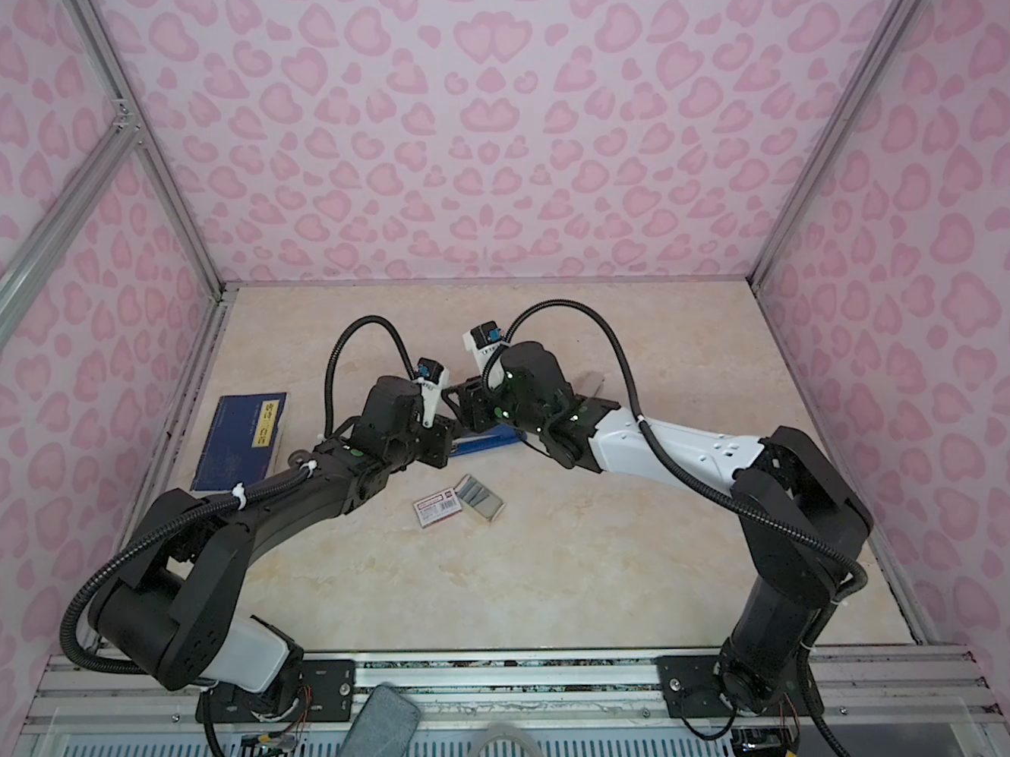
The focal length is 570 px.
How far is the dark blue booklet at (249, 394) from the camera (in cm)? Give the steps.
Edges: (220, 395), (278, 392)
Actual span ≈ 10.6 cm
Span in the image = √((278 − 220)² + (395 − 392)²) = 58 px
Depth = focal length × actual span / span in the image = 570 × 10.6 / 58 = 104.2 cm
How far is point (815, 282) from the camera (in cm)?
109.7
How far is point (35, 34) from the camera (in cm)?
75.0
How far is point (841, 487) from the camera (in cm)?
49.9
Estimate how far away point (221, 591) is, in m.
0.44
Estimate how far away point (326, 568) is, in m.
0.86
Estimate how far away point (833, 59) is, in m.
0.91
